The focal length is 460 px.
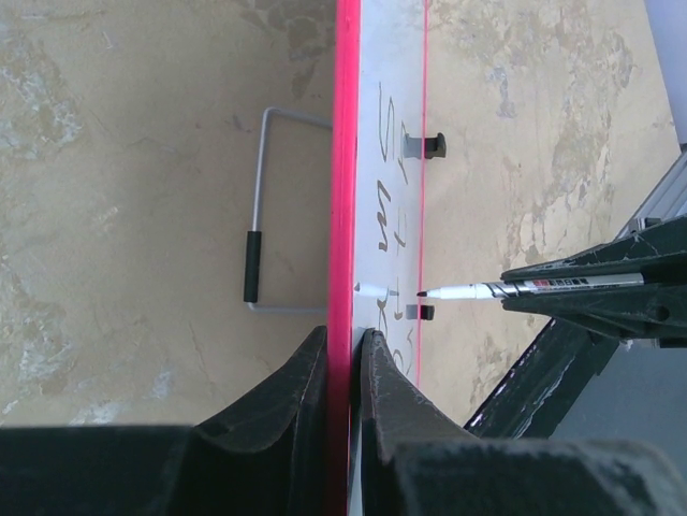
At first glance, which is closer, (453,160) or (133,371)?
(133,371)

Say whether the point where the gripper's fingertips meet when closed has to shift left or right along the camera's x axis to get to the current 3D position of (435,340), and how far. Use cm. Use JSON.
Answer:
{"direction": "right", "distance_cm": 9.0}

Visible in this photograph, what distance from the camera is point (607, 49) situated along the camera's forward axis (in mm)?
592

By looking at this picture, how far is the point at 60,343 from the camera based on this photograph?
293 mm

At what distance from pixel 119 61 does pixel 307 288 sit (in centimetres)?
20.3

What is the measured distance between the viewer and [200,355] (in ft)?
1.103

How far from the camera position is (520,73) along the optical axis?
0.504m

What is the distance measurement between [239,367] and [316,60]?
0.248m

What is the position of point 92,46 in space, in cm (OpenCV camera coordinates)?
(-15.6, -13.1, 29.6)

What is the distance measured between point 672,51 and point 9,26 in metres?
0.813

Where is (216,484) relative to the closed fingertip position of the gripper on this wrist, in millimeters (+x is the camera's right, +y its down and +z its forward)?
(-12, -6, -108)

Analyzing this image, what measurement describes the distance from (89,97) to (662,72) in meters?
0.782

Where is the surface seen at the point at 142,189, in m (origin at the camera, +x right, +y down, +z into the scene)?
(-0.133, -0.045, 0.313)

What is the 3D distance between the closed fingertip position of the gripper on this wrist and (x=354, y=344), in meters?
0.029

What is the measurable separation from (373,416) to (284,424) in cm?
1.5

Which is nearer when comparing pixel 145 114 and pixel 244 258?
pixel 145 114

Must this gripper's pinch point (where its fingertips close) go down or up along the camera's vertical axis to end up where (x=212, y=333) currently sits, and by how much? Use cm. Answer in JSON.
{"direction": "down", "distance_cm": 2.9}

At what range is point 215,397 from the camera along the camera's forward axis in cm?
34.3

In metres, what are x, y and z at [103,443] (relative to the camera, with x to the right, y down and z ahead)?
(-0.017, 0.014, 0.034)

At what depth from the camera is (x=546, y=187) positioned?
536 mm

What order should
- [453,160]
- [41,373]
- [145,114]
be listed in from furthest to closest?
[453,160] > [145,114] > [41,373]

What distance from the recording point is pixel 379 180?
15.7 centimetres

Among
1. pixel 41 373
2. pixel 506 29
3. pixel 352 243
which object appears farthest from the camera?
pixel 506 29

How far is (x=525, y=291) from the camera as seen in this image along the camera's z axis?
25.5cm

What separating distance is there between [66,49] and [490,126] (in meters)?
0.377

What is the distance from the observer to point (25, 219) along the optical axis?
0.925 ft
